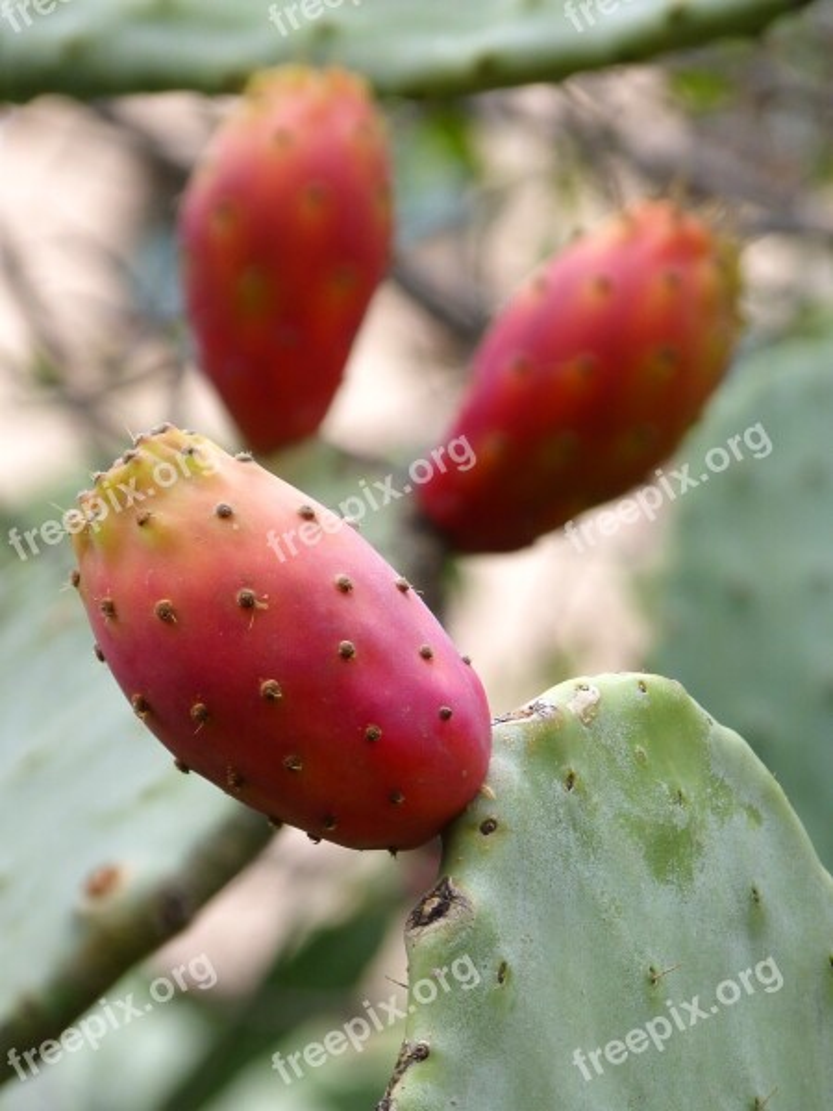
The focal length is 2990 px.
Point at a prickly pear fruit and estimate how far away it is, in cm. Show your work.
Position in the image: (276, 645)
Endpoints: (99, 474), (454, 815)
Span in pixels = sqrt((454 - 99)^2 + (815 - 474)^2) = 492 px
True span: about 7.2 cm
Depth = focal length * true span / span in pixels = 2990 * 7.2 / 492 = 43.8 cm
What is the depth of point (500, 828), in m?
0.449
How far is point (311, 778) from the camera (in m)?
0.444
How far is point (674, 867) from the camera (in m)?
0.468
